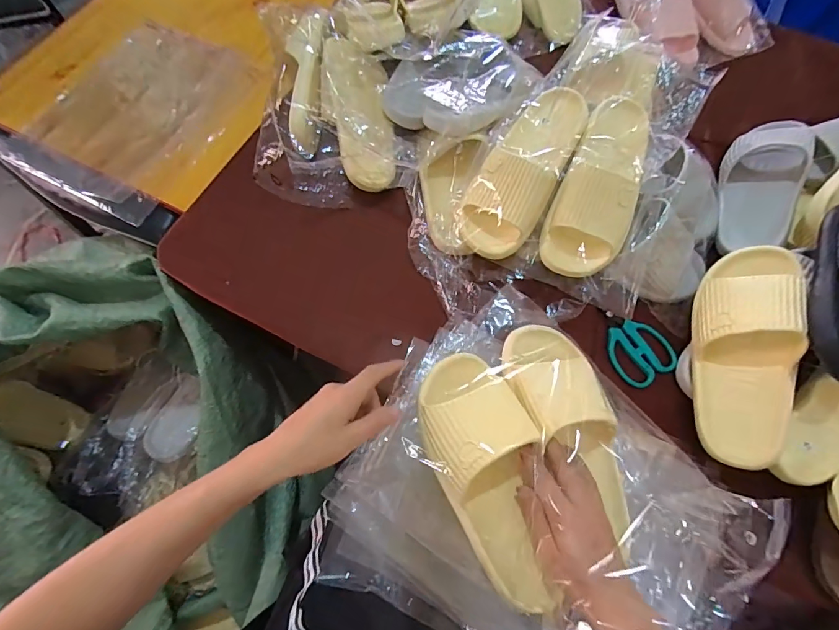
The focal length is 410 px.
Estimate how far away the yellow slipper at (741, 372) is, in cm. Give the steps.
Edges: (750, 247), (748, 470)
Real size across the line of sight ≈ 25.8 cm
Size in the image = sqrt((750 - 748)^2 + (470 - 247)^2) = 223 px
Depth = focal length * real size / size in the image = 410 * 25.8 / 223 = 47.4 cm
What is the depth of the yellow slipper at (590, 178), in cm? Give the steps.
Edges: (639, 105), (564, 276)
Real size across the line of sight ≈ 23.8 cm
Size in the image = sqrt((639 - 564)^2 + (276 - 105)^2) = 187 px
Depth = focal length * real size / size in the image = 410 * 23.8 / 187 = 52.2 cm
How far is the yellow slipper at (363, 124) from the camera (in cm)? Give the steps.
Edges: (347, 39), (368, 192)
Real size across the line of sight ≈ 22.6 cm
Size in the image = sqrt((368 - 347)^2 + (192 - 39)^2) = 154 px
Depth = focal length * real size / size in the image = 410 * 22.6 / 154 = 60.2 cm
